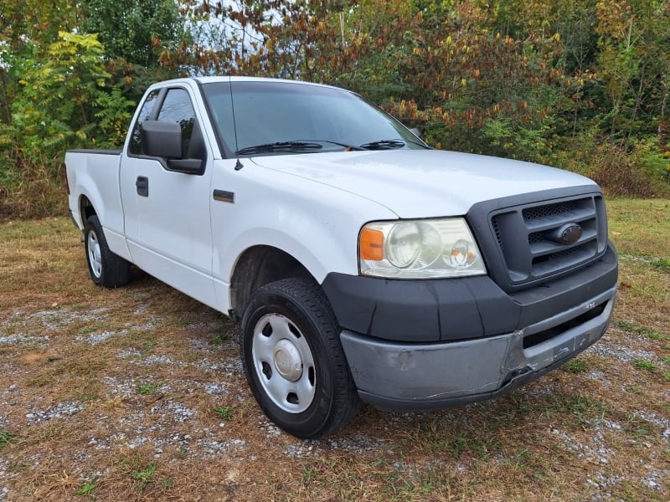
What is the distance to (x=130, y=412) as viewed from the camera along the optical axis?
2566 millimetres

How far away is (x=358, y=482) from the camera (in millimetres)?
2062

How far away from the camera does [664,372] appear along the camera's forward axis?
301 cm

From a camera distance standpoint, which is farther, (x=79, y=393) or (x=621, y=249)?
(x=621, y=249)

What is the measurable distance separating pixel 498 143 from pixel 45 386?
10006 mm

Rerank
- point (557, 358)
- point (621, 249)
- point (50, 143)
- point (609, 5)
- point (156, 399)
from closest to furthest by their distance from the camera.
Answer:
1. point (557, 358)
2. point (156, 399)
3. point (621, 249)
4. point (50, 143)
5. point (609, 5)

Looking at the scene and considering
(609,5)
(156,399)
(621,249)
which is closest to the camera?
(156,399)

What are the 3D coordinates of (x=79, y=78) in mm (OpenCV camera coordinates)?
(-4706, -3181, 8984)

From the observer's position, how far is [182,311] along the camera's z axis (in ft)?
13.4

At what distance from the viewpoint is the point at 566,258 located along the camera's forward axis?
2.26 meters

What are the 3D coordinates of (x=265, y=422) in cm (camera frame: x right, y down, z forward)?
(-36, 88, 250)

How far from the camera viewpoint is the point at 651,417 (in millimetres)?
2543

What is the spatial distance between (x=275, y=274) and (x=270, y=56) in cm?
727

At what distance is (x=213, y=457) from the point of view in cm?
222

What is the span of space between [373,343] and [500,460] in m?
0.91

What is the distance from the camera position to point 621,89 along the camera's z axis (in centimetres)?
1371

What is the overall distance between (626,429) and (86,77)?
32.6 feet

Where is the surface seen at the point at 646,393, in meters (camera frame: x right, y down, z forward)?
(1.77, 0.81, 2.78)

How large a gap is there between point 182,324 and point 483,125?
8658 mm

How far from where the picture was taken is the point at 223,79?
3.25m

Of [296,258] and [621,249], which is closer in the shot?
[296,258]

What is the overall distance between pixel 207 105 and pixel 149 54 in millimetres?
9335

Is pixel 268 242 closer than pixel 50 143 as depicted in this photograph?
Yes
